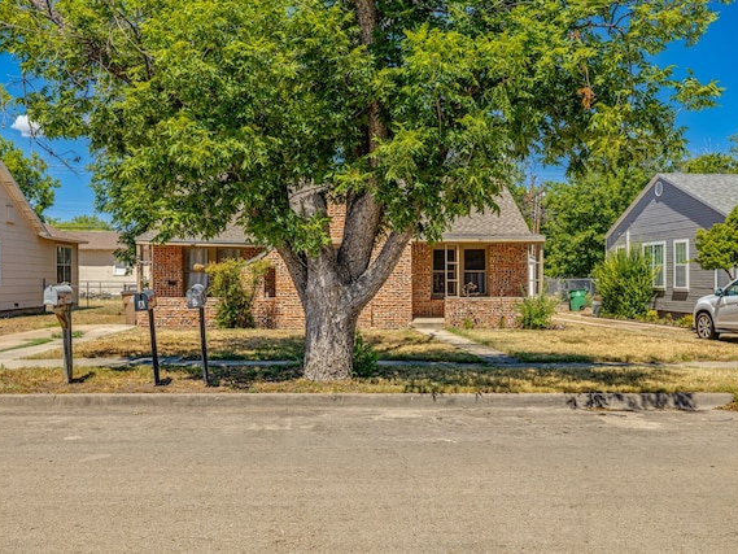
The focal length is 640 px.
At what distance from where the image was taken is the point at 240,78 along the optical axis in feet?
25.5

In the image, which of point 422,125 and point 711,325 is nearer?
point 422,125

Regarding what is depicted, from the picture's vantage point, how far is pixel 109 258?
47.3 meters

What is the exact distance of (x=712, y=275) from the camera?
2106 centimetres

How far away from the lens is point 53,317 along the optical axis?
73.3 ft

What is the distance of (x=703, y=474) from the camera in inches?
220

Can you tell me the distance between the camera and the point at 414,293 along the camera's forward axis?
67.9 ft

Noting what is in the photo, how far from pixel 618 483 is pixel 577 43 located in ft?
17.5

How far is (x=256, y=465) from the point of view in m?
5.71

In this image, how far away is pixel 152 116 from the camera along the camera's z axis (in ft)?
27.1

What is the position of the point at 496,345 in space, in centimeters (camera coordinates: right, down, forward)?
(281, 152, 1414)

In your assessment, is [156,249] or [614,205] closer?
[156,249]

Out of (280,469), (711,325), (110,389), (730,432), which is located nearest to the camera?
(280,469)

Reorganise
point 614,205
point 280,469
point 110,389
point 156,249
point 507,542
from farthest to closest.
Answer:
point 614,205
point 156,249
point 110,389
point 280,469
point 507,542

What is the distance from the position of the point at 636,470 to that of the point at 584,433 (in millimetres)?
1395

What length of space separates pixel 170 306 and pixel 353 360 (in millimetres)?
9716

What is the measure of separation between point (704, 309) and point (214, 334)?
12.6 meters

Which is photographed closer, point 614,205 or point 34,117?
point 34,117

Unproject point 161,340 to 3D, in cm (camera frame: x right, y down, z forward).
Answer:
(-478, 146, 1456)

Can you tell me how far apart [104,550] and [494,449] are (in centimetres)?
380

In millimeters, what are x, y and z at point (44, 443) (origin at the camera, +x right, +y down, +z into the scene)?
(-3336, 1707, 6489)

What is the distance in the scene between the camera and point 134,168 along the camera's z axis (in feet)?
25.0

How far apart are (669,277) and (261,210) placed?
19506 millimetres
